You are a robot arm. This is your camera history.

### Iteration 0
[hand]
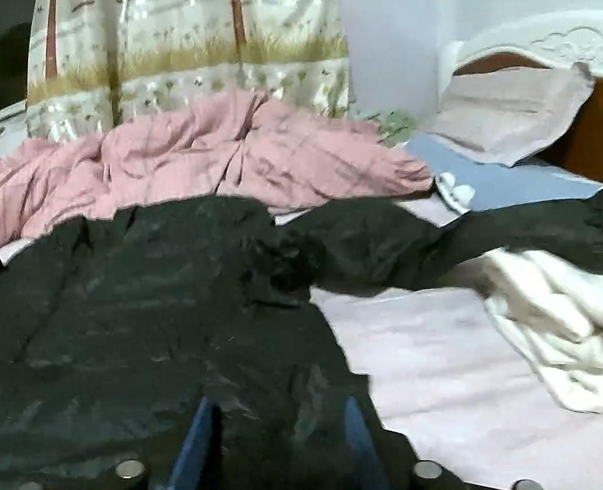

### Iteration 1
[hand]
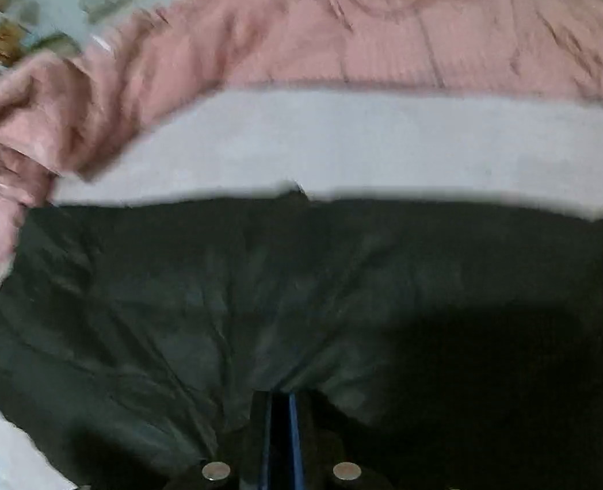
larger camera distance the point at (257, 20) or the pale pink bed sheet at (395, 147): The point at (257, 20)
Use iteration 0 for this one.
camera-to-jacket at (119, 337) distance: 27.0 centimetres
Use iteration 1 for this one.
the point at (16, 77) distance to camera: 36.9 centimetres
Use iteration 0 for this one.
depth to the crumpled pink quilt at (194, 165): 60.8 centimetres
